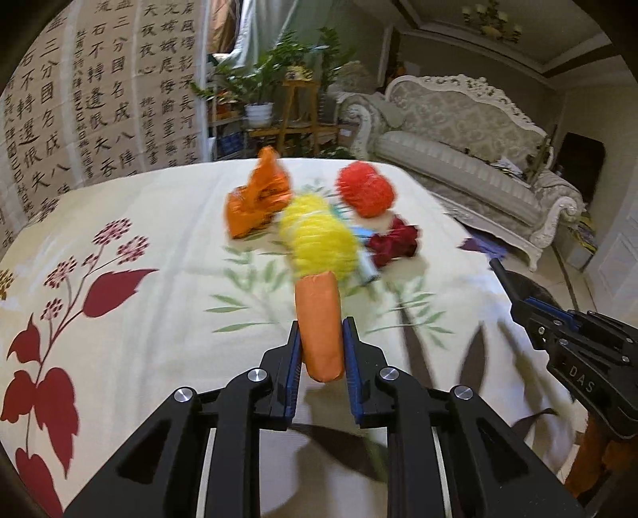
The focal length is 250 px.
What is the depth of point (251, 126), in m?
1.12
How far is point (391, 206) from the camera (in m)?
0.27
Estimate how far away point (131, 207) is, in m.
0.25
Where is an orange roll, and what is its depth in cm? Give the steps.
Position in the image: (319, 318)
Opposite edges: (315, 275), (325, 382)
Size in pixels = sqrt((325 - 315)**2 + (382 - 275)**2) = 107 px
Actual size ~ 5.0 cm
Distance = focal length * actual size / size in pixels = 250 * 5.0 / 107 = 11.7 cm
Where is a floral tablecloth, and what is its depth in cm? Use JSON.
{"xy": [160, 287], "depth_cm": 16.7}
